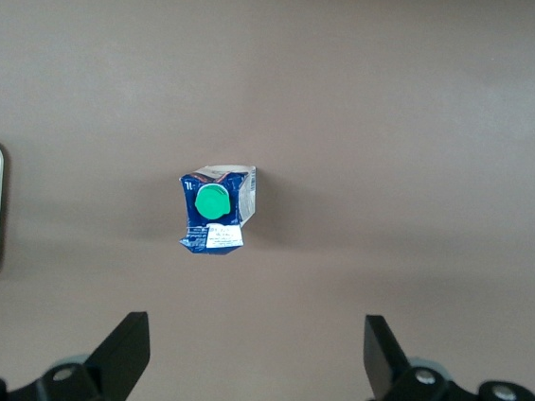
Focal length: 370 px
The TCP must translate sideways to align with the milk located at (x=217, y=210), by 5.1 centimetres left.
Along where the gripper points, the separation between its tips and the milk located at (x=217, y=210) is 18.5 centimetres.
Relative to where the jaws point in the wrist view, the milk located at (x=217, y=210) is 2.0 centimetres up.
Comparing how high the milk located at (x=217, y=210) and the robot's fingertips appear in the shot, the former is higher.
